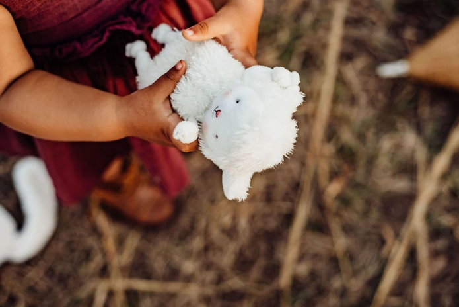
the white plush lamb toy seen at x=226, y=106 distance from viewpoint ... 445 millimeters
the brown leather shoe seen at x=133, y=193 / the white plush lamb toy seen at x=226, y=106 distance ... 462 millimeters
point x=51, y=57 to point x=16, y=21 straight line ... 51 millimeters
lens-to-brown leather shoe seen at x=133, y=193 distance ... 878 millimeters
